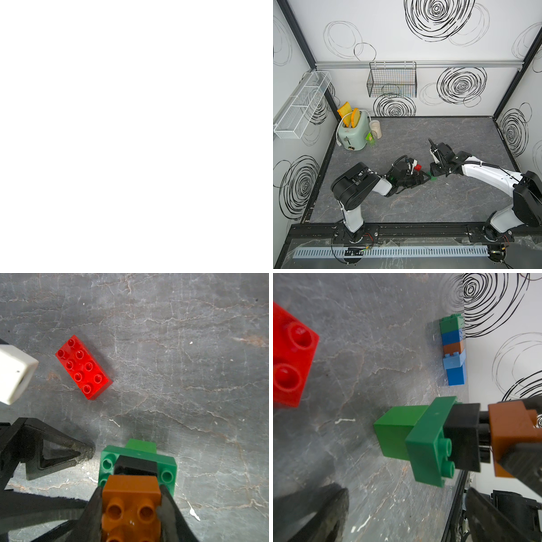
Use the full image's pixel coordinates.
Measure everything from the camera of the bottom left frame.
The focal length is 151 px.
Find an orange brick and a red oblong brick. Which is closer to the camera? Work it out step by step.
Orange brick: pixel (131, 508), depth ~ 7.9 cm
Red oblong brick: pixel (84, 366), depth ~ 16.9 cm
Depths: 7.9 < 16.9
Closer: orange brick
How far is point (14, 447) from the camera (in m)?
0.140
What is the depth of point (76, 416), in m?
0.192
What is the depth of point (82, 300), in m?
0.187
